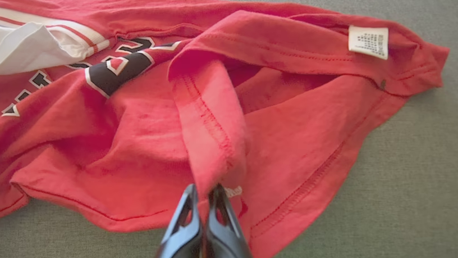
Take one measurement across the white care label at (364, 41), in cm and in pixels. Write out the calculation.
Real span ≈ 2.6 cm
Edge pixels: (348, 41), (387, 43)
Span in pixels = √((387 - 348)² + (43 - 41)²) = 39 px
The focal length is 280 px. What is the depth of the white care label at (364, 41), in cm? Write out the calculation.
Depth = focal length × real span / span in pixels = 280 × 2.6 / 39 = 18.7 cm
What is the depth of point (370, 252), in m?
0.176
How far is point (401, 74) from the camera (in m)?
0.197
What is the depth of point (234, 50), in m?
0.186
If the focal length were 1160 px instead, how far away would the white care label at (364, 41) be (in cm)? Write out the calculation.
Depth = focal length × real span / span in pixels = 1160 × 2.6 / 39 = 77.3 cm
